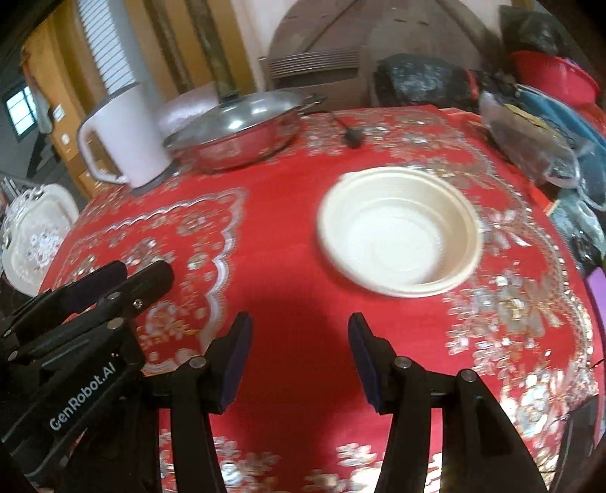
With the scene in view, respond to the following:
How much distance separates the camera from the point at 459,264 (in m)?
0.152

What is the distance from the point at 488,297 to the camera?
16.5 centimetres

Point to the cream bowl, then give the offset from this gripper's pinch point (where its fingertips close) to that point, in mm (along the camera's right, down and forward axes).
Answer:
[400,230], offset (103, -66, 99)

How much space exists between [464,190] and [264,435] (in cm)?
35.4

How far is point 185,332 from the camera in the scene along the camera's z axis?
0.207m

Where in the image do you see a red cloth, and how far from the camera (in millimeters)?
[288, 288], 217 millimeters

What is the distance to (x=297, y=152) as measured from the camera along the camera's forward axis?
371 mm

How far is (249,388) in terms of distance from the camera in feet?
0.545

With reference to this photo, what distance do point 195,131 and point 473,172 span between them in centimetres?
52.1

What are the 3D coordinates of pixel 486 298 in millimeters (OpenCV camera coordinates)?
(173, 38, 165)

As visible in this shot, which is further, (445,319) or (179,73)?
(179,73)

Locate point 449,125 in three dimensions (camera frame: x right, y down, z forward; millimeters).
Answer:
(320, -283, 367)

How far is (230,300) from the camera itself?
221 millimetres

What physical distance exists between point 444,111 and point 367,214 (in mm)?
479

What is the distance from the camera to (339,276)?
0.213m

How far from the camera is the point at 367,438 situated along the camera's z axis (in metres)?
0.127

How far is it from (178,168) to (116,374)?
0.521m

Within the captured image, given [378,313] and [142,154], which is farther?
[142,154]

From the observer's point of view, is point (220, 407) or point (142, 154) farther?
point (142, 154)

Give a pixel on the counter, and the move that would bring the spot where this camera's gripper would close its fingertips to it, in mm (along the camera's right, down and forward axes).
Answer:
(288, 266), offset (-13, -28, 103)
